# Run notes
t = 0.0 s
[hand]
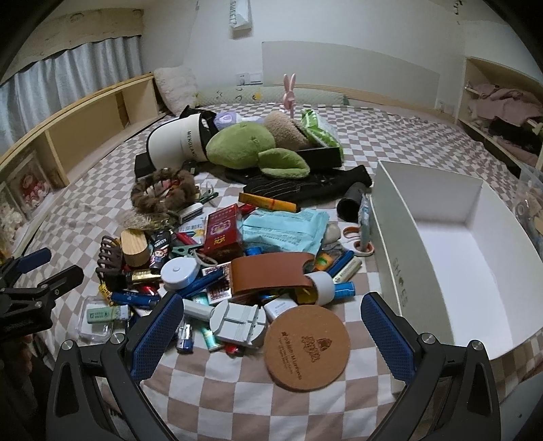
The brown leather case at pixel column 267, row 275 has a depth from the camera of 24 cm.
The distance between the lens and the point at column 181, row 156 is 49 cm.
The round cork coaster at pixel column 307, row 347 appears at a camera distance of 19 cm.
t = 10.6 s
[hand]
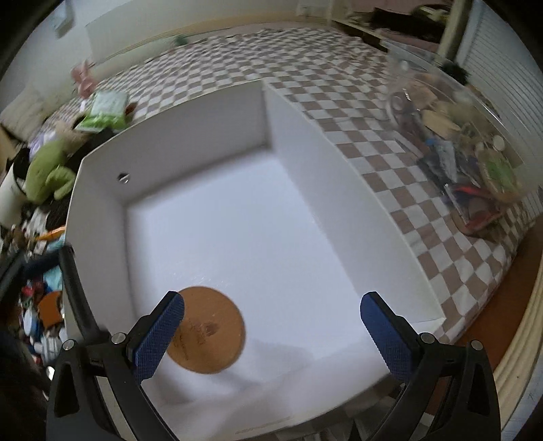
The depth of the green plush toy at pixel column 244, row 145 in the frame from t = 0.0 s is 42 cm.
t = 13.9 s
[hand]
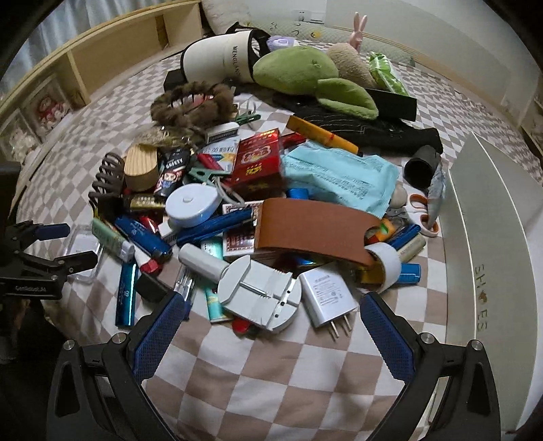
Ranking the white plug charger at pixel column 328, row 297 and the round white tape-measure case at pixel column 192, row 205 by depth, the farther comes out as the round white tape-measure case.
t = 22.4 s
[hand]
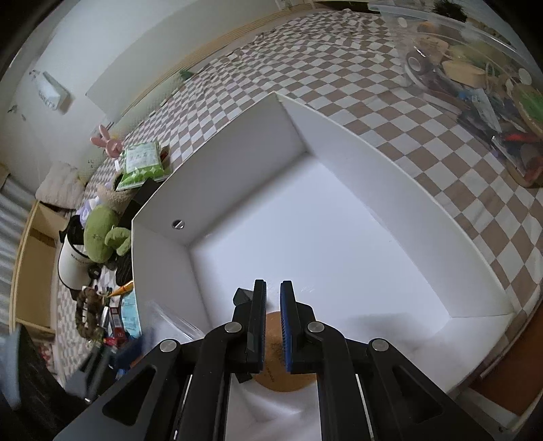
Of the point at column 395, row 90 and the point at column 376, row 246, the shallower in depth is the point at column 376, row 246.
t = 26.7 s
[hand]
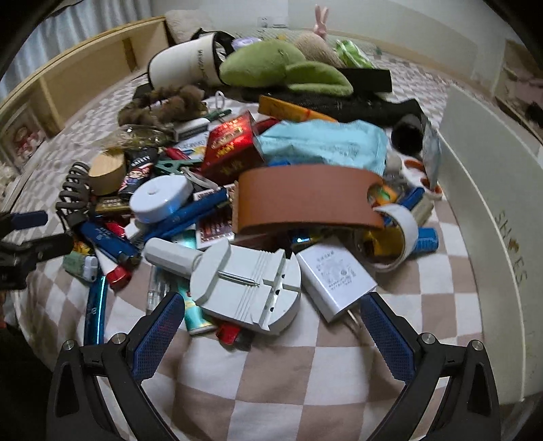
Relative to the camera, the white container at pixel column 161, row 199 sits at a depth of 15 cm.
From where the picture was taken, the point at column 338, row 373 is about 10 cm away.
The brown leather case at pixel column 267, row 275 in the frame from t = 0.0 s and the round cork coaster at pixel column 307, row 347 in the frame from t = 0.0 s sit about 10 cm from each other.
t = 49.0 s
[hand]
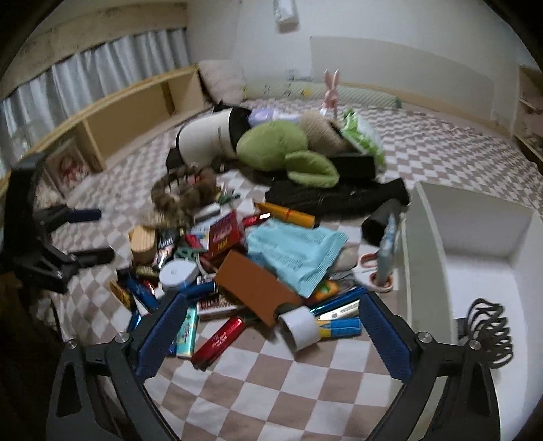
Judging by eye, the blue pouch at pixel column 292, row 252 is 26 cm from the camera.
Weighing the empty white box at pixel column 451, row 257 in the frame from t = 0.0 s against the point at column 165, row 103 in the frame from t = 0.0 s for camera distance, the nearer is the empty white box at pixel column 451, row 257 in the frame from t = 0.0 s.
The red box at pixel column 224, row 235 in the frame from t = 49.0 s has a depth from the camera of 30 cm.
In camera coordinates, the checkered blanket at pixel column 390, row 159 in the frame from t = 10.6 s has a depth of 32 cm.
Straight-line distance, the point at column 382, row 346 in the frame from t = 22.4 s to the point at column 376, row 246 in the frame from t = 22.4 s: 16 cm.
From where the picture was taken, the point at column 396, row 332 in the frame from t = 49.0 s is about 7 cm away.
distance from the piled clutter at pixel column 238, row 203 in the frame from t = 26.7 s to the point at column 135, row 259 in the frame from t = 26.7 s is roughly 10 cm
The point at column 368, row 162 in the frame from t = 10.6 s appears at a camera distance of 31 cm.
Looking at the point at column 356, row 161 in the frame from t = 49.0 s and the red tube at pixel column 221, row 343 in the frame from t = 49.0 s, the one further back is the point at column 356, row 161 in the frame from t = 49.0 s.
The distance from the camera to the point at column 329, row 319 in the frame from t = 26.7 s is 11 cm.
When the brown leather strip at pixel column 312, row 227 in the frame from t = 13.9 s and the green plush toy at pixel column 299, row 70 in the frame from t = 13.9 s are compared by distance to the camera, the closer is the brown leather strip.
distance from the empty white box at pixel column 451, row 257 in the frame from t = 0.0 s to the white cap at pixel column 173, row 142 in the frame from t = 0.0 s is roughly 67 cm
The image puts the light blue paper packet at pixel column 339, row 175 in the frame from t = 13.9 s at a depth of 20 cm.
